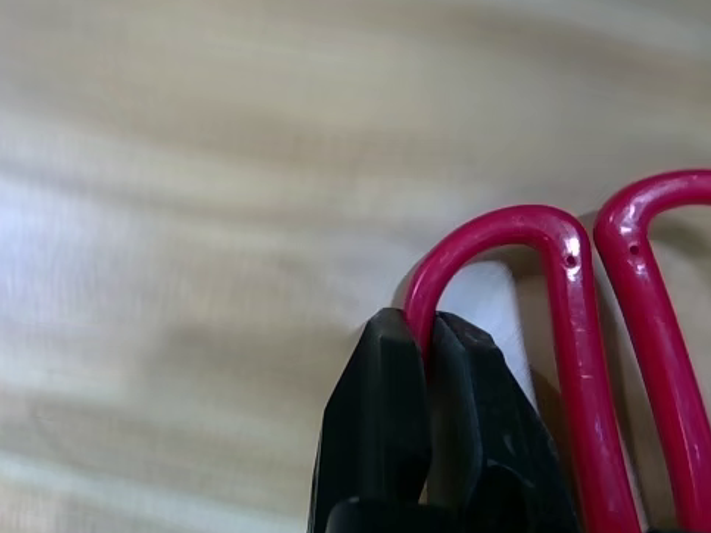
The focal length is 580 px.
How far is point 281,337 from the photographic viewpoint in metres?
0.126

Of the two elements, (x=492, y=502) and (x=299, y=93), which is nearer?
(x=492, y=502)

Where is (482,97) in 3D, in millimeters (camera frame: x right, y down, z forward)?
(28, -37, 131)

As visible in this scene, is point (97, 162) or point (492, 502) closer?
point (492, 502)

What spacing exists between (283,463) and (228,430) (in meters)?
0.014

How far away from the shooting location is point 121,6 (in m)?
0.143

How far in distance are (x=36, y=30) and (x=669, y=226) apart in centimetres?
15.6

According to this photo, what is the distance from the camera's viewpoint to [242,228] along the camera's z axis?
0.430 feet

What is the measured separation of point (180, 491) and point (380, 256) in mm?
66

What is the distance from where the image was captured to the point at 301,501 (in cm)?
12.0

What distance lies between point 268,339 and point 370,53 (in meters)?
0.068

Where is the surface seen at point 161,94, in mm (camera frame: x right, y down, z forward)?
(-45, -40, 139)

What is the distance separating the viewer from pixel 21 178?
14.1 cm

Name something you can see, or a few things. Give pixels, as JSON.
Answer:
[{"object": "red-handled scissors", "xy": [648, 373]}]

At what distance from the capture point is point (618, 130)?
0.127 meters

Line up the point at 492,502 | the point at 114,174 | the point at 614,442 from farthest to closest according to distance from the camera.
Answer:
the point at 114,174 → the point at 614,442 → the point at 492,502

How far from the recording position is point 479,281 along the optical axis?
0.130 meters

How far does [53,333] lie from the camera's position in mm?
133
